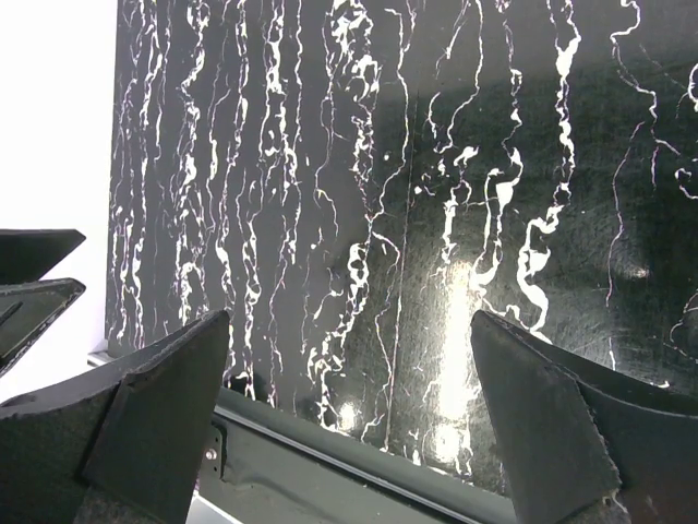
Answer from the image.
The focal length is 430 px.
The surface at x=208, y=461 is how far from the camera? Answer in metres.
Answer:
Close to 0.574 metres.
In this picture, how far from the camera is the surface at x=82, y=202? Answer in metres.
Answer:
The camera is 0.741 metres from the surface at x=82, y=202.
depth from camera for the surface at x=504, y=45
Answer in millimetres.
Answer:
351 millimetres, roughly.
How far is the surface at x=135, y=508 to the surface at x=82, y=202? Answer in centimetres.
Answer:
My estimate is 80.0 centimetres.
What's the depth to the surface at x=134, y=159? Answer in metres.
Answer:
0.689 metres from the camera.
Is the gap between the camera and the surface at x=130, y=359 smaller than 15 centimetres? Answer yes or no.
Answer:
Yes
